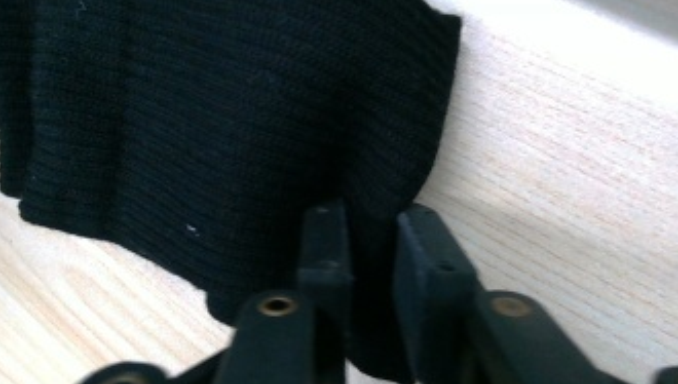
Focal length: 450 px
The z-distance from the camera to point x=364, y=368 is 0.099m.
In this photo, of point x=319, y=122 and point x=467, y=50, the more distant one is point x=467, y=50.
The camera's distance to point x=146, y=25 comes out to 0.097m.
Judging by eye, point x=619, y=346 is 0.101m from the camera.
